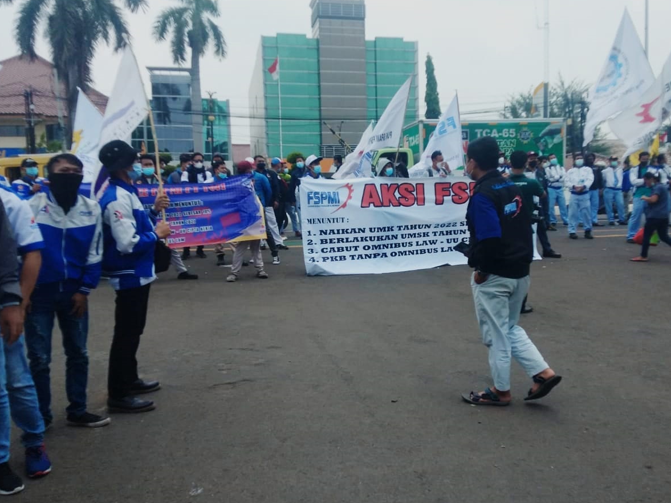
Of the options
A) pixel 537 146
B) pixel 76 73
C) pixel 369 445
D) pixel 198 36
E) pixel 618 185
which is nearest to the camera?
pixel 369 445

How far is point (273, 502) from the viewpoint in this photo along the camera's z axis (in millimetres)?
3391

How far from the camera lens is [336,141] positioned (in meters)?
67.6

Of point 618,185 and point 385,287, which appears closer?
point 385,287

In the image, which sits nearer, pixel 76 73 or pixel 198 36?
pixel 76 73

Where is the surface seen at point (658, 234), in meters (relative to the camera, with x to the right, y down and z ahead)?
(5.60, -0.29, 11.26)

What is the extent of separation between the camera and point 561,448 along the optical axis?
3.93 meters

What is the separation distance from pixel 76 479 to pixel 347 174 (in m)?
9.31

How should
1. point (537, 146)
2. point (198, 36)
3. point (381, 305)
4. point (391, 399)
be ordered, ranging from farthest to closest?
1. point (198, 36)
2. point (537, 146)
3. point (381, 305)
4. point (391, 399)

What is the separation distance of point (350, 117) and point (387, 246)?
57496mm

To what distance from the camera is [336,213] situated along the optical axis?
10.7 metres

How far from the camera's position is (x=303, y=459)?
3.88m

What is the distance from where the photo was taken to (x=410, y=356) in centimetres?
599

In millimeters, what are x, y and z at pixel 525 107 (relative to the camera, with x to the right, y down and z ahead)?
(13985, -10596, 48249)

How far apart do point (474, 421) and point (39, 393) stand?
9.47ft

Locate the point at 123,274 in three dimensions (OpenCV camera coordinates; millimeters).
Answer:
(-1473, 159, 4755)

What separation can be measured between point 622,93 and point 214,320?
348 inches

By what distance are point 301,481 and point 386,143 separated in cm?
838

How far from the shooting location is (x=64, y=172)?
428cm

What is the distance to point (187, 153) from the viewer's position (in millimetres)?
13963

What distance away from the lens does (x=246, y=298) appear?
8991 millimetres

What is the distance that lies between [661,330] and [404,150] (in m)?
15.1

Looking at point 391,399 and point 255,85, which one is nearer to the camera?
point 391,399
